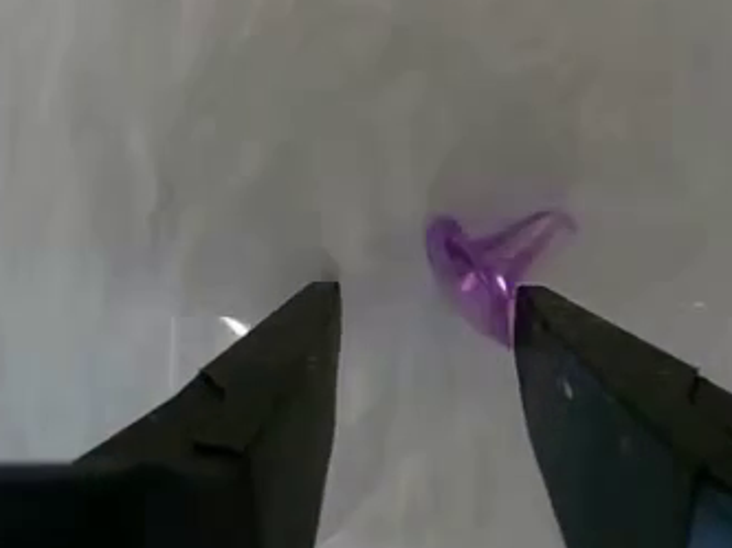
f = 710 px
fingertips to the small purple trinket near (495, 256), full move in tool frame pls
A rough figure will do.
1 centimetre right, 1 centimetre up, 1 centimetre forward

